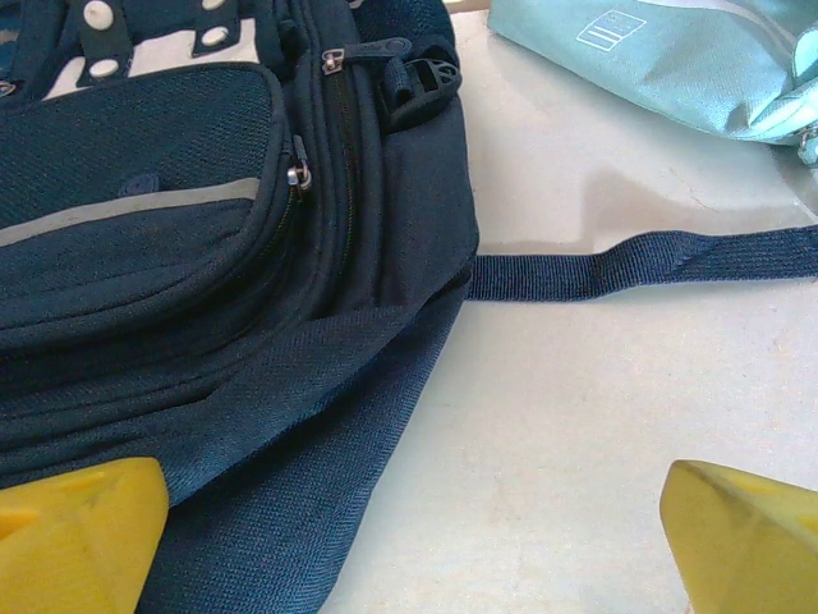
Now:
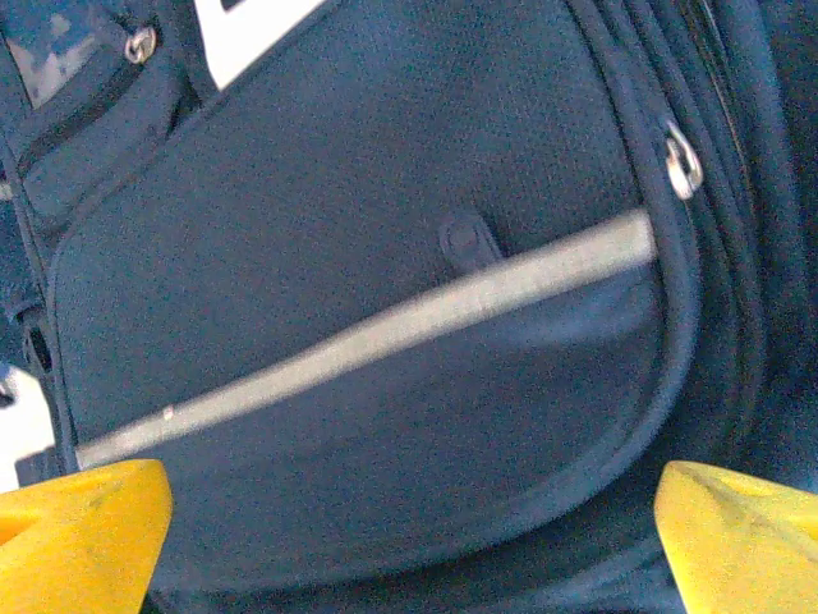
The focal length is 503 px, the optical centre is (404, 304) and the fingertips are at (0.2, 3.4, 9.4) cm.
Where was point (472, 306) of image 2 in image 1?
[121, 208]
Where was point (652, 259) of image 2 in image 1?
[249, 197]
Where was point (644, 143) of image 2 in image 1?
[274, 151]
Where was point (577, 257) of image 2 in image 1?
[202, 193]
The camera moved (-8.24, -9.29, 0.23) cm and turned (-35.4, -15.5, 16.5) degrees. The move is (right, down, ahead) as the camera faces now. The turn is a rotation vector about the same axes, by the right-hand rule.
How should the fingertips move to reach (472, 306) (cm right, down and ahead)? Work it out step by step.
Match in image 1: (121, 208)
Lens distortion: small
With the camera's turn undone = (121, 208) rotated by (35.4, 15.5, -16.5) degrees = (158, -70)
Disparity in y = -70 - 306 = -376 px
Pixels from centre = -70 - 304 = -374 px
Depth = (focal length * move down - pixels from centre * move ahead) / disparity = (503 * (-9.29) - (-374) * 0.23) / (-376) = (-4672.87 - (-86.02)) / (-376) = -4586.85 / (-376) = 12.2 cm
Right of the camera = (x - centre x) * depth / focal length = (472 - 404) * 12.2 / 503 = 1.6 cm
Down from the camera = (y - centre y) * depth / focal length = (306 - 304) * 12.2 / 503 = 0.0 cm
From the fingertips = (right, down, depth) - fingertips = (1.6, 0.0, 12.2) - (0.2, 3.4, 9.4) = (1.4, -3.4, 2.8) cm
Would closing now pinch that exact spot? no
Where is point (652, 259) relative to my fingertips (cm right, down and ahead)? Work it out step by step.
Match in image 1: (249, 197)
Lens distortion: small
With the camera's turn undone = (249, 197) rotated by (35.4, 15.5, -16.5) degrees = (276, -158)
Disparity in y = -158 - 259 = -417 px
Pixels from centre = -158 - 304 = -462 px
Depth = (focal length * move down - pixels from centre * move ahead) / disparity = (503 * (-9.29) - (-462) * 0.23) / (-417) = (-4672.87 - (-106.26)) / (-417) = -4566.61 / (-417) = 11.0 cm
Right of the camera = (x - centre x) * depth / focal length = (652 - 404) * 11.0 / 503 = 5.4 cm
Down from the camera = (y - centre y) * depth / focal length = (259 - 304) * 11.0 / 503 = -1.0 cm
From the fingertips = (right, down, depth) - fingertips = (5.4, -1.0, 11.0) - (0.2, 3.4, 9.4) = (5.2, -4.4, 1.6) cm
Would closing now pinch that exact spot? no
